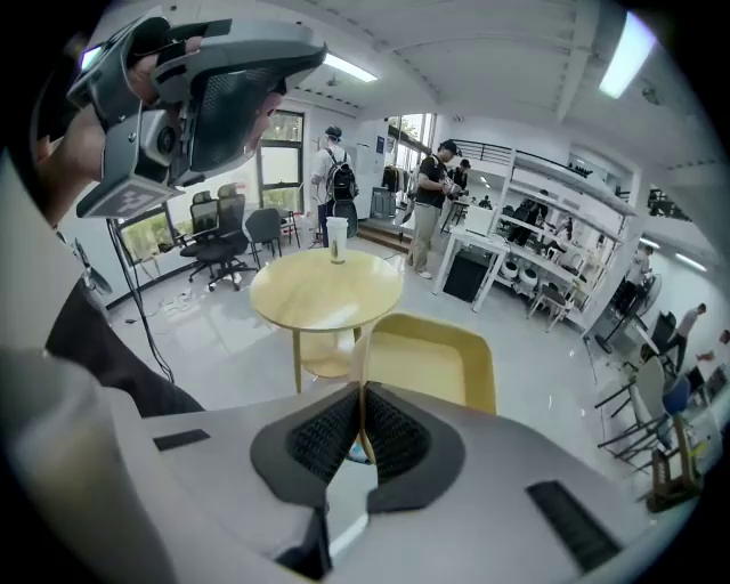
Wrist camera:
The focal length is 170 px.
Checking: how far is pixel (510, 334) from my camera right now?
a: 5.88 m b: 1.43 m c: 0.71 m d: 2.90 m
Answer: b
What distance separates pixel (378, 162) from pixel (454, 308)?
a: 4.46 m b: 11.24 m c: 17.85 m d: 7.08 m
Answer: a
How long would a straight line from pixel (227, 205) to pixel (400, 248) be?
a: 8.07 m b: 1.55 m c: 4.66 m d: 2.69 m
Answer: d
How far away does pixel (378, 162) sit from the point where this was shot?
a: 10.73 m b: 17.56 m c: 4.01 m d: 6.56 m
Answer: c
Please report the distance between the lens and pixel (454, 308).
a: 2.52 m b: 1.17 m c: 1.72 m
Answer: c
